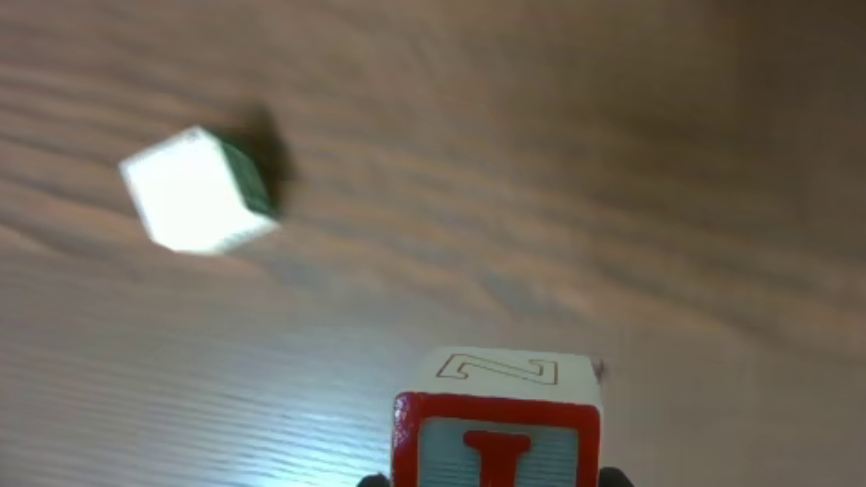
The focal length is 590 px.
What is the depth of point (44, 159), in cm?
21.9
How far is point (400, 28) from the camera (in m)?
0.21
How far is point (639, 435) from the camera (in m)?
0.21
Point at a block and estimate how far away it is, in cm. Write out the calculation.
Pixel: (496, 411)
Opposite edges: (392, 462), (596, 477)
Apparent size = √((596 − 392)² + (477 − 462)²) = 205 px
Actual size ≈ 2.8 cm
Depth = focal length × actual size / apparent size = 590 × 2.8 / 205 = 8.1 cm
